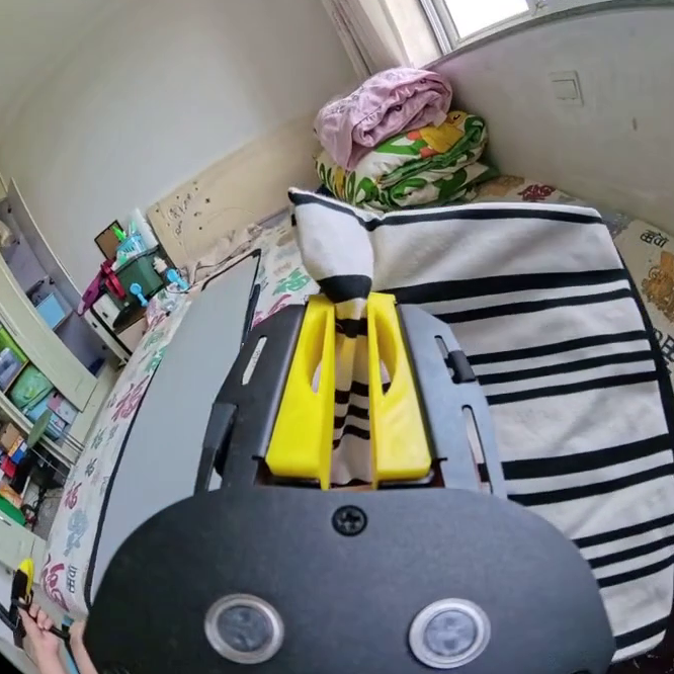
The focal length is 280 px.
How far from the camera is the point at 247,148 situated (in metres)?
2.284

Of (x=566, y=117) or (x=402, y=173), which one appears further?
(x=402, y=173)

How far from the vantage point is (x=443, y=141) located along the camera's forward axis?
1.276 meters

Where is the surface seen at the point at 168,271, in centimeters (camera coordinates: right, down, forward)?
(-183.3, -65.7, 271.7)

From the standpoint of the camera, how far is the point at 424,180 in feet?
4.323

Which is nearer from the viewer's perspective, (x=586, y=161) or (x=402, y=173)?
(x=586, y=161)

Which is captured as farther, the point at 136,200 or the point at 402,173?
the point at 136,200

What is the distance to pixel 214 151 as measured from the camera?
88.85 inches

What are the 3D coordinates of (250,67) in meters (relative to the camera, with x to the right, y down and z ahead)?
(-0.870, -2.506, 1.840)

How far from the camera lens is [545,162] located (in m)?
1.025

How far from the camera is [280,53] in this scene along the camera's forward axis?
180.2 cm

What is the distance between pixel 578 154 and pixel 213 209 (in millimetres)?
2999

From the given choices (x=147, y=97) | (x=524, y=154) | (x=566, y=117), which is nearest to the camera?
(x=566, y=117)

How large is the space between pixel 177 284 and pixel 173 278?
0.100 metres

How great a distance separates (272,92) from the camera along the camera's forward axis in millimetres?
2032

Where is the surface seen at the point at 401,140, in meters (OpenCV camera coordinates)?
(0.350, -1.071, 1.292)

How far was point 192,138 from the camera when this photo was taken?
2.119 m

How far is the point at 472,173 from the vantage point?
1352mm

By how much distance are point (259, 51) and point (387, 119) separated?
1.864m

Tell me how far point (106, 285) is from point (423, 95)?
3.540m

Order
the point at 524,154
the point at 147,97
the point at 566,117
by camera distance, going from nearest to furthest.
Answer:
the point at 566,117
the point at 524,154
the point at 147,97

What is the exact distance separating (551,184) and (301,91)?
237.6cm

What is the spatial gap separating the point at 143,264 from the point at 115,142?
1333 mm
